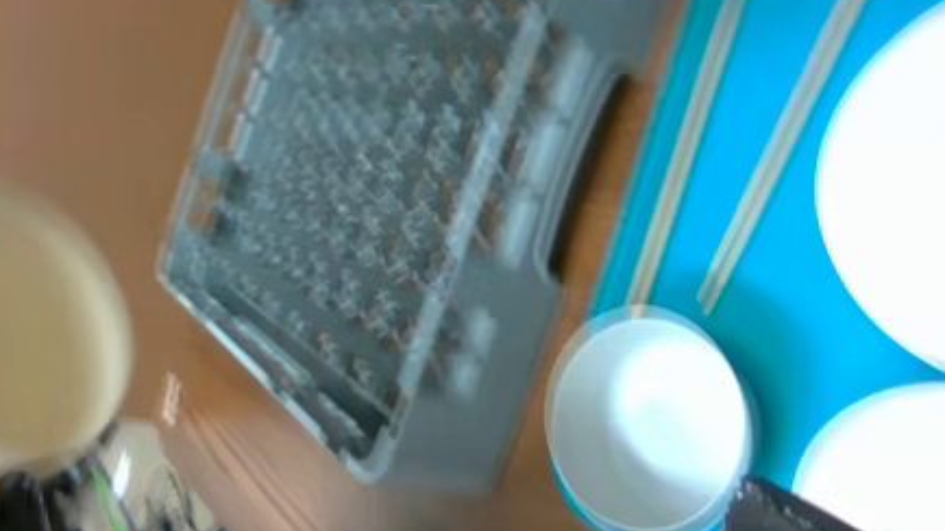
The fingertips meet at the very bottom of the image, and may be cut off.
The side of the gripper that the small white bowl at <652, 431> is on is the right.
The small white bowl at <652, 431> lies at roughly forty-two centimetres from the camera.
